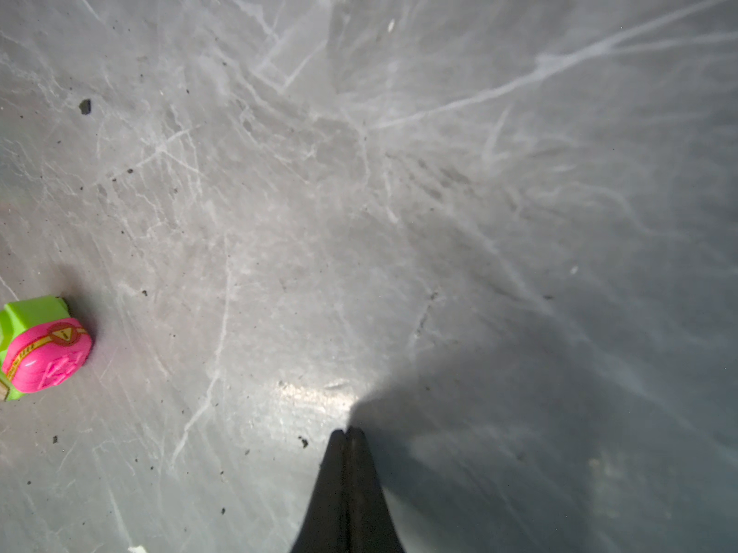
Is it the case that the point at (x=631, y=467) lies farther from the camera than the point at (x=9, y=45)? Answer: no
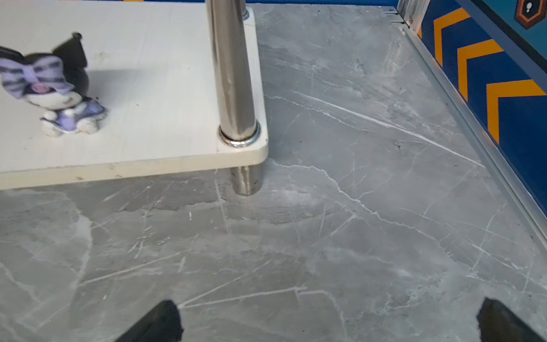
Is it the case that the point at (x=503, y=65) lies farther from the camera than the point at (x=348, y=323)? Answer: yes
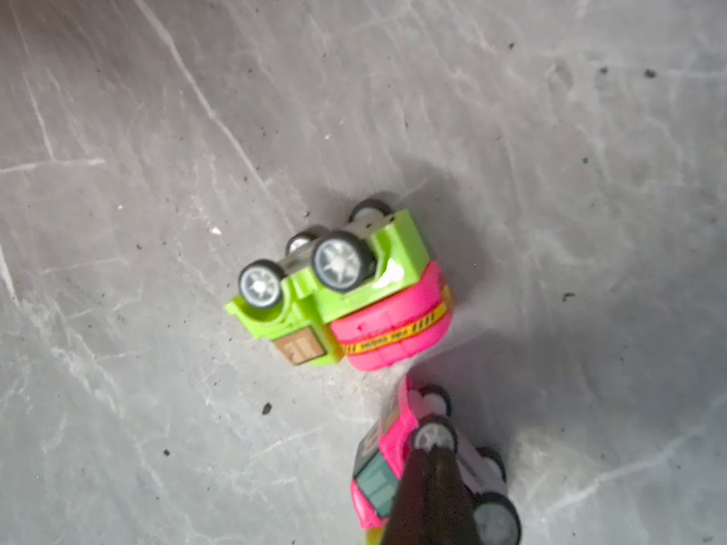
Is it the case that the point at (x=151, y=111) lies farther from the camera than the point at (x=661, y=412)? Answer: yes
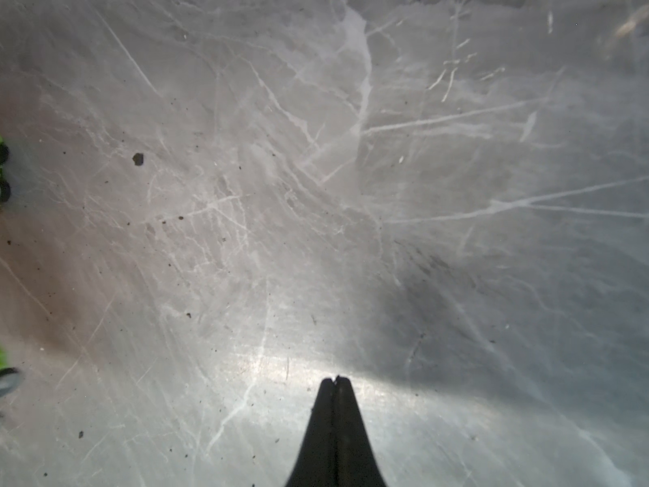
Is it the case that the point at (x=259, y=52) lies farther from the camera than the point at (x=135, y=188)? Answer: no
